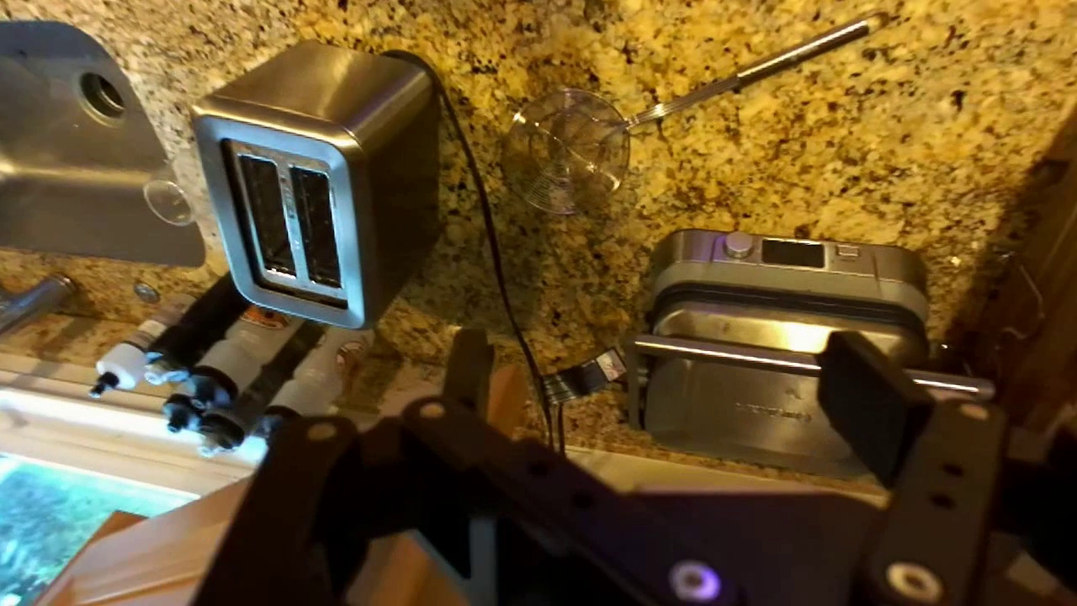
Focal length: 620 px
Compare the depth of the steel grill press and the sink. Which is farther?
The sink

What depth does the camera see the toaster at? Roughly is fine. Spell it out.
Twenty-five inches

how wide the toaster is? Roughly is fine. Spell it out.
Ten inches

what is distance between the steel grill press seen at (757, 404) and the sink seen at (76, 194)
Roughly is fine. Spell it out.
Forty-nine inches

